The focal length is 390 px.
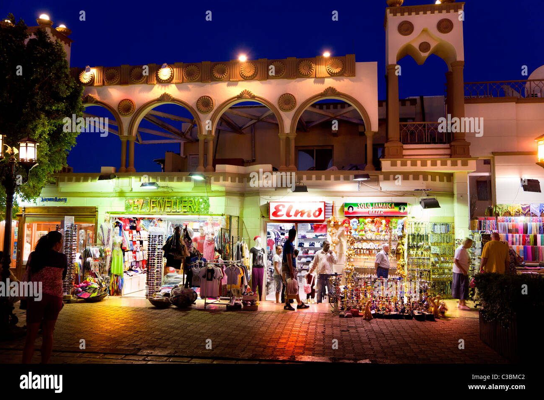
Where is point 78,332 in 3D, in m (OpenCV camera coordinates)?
(-3.93, 2.69, 7.97)

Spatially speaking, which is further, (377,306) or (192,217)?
(192,217)

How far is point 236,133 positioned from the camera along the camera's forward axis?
1825cm

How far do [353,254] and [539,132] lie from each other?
8.17m

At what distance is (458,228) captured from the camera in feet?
41.0

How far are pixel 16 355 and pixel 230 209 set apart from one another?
7363 millimetres

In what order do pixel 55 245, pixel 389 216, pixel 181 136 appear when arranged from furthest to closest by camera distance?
1. pixel 181 136
2. pixel 389 216
3. pixel 55 245

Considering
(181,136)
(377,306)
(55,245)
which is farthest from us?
(181,136)

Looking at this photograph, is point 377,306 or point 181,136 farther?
point 181,136

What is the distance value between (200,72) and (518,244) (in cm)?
1180

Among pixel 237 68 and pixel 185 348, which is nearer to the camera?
pixel 185 348

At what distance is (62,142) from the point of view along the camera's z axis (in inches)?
483

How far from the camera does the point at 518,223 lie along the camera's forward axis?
1197 cm

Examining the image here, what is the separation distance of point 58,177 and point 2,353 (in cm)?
855

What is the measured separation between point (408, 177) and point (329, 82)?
4.13 meters

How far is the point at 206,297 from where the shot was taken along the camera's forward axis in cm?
1078

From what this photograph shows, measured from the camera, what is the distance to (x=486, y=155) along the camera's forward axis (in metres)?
13.8

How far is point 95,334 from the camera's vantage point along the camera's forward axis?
7805mm

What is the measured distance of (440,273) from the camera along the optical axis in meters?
12.3

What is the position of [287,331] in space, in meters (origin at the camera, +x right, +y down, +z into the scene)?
(0.33, 2.74, 8.16)

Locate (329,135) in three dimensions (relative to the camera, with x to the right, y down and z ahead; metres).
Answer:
(2.55, -2.87, 17.54)

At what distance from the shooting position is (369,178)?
12.3 meters

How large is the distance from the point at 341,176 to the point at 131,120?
7728mm
